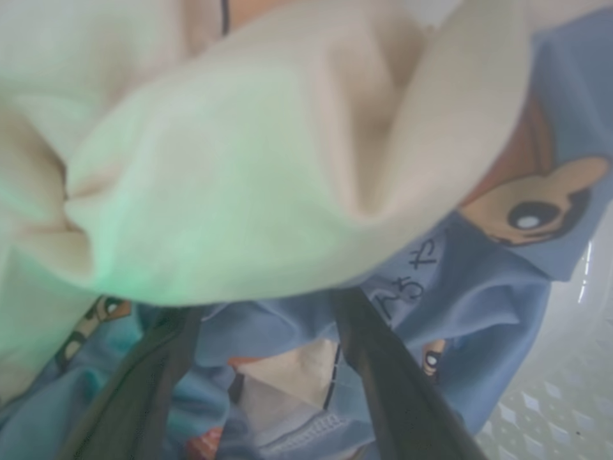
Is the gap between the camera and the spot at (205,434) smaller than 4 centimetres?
no

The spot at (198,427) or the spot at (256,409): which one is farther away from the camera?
the spot at (256,409)

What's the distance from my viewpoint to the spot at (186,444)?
roughly 9.9 centimetres

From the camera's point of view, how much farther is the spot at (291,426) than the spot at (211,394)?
roughly 2.1 centimetres

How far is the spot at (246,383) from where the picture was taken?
roughly 11.9 centimetres

